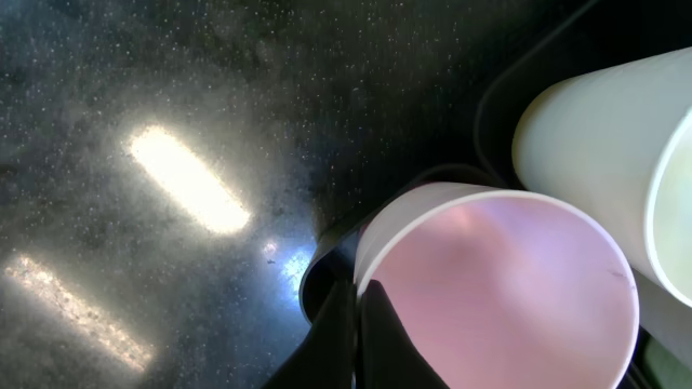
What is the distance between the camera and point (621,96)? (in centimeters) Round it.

11

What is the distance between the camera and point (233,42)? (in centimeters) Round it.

15

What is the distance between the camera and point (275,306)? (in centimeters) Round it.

18

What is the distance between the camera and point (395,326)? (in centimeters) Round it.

8

